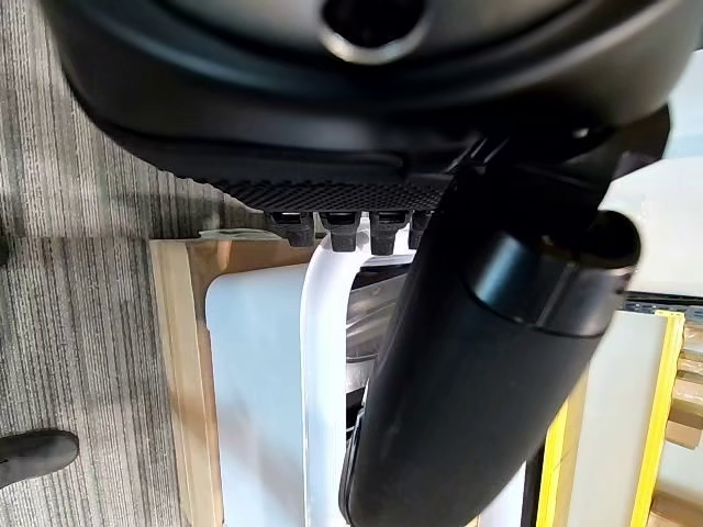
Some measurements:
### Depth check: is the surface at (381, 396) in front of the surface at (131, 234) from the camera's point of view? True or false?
True

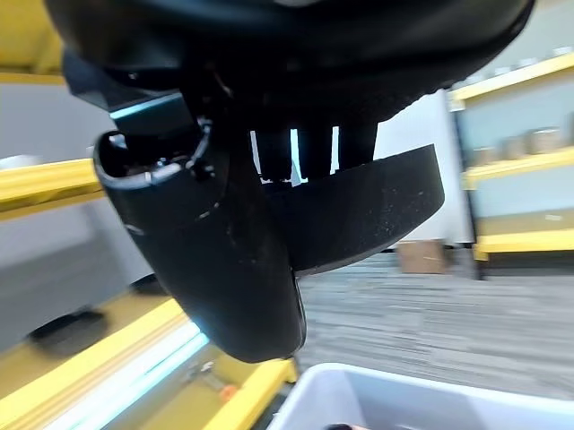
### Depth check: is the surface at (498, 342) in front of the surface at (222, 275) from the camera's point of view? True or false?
False

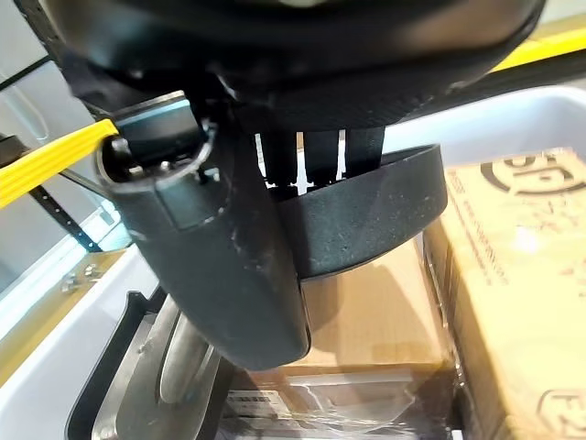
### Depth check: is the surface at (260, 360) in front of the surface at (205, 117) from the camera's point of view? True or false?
False

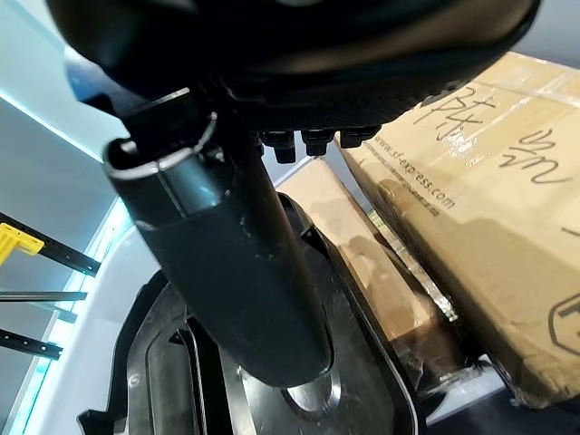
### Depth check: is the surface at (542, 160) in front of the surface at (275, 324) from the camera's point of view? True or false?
False

